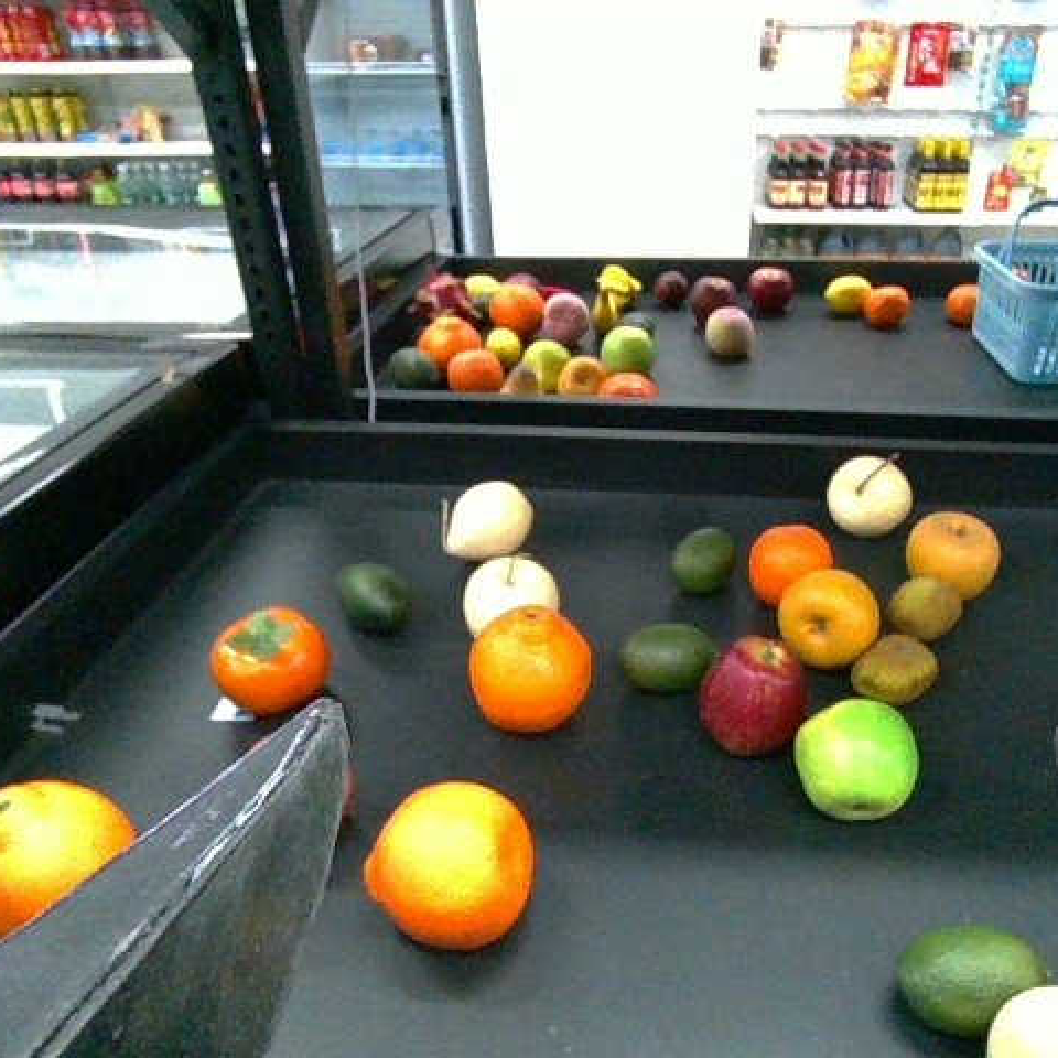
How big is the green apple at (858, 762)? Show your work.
Real size ≈ 8.2 cm
Edges: (838, 701), (877, 818)
Apparent size = √((877 − 838)² + (818 − 701)²) = 123 px
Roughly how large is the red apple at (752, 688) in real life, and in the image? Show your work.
Real size ≈ 8.9 cm
Edges: (752, 635), (752, 754)
Apparent size = 754 − 635 = 119 px
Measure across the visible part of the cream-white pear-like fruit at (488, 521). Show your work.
Real size ≈ 9.1 cm
Edges: (444, 521), (532, 521)
Apparent size = 532 − 444 = 88 px
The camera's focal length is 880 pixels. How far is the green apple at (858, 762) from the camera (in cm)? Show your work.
Depth = focal length × real size ÷ apparent size = 880 × 8.2 ÷ 123 = 58.7 cm
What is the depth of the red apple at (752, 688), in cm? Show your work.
Depth = focal length × real size ÷ apparent size = 880 × 8.9 ÷ 119 = 65.8 cm
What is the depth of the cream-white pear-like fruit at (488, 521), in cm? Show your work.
Depth = focal length × real size ÷ apparent size = 880 × 9.1 ÷ 88 = 91.0 cm
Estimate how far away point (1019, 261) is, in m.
1.67
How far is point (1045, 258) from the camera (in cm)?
166.3
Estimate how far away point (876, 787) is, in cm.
58.6
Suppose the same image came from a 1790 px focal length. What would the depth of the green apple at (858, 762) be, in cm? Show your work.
Depth = focal length × real size ÷ apparent size = 1790 × 8.2 ÷ 123 = 119.3 cm
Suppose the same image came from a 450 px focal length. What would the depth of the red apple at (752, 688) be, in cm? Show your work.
Depth = focal length × real size ÷ apparent size = 450 × 8.9 ÷ 119 = 33.7 cm
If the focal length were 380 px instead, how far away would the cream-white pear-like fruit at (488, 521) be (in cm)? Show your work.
Depth = focal length × real size ÷ apparent size = 380 × 9.1 ÷ 88 = 39.3 cm
